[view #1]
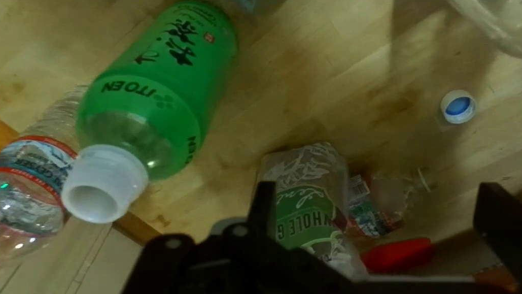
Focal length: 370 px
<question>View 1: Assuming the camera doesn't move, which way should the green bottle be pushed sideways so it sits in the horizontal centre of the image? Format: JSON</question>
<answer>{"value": "right"}</answer>
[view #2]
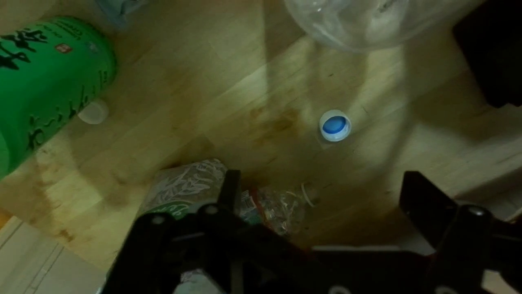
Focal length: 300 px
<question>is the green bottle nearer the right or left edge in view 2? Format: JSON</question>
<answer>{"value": "left"}</answer>
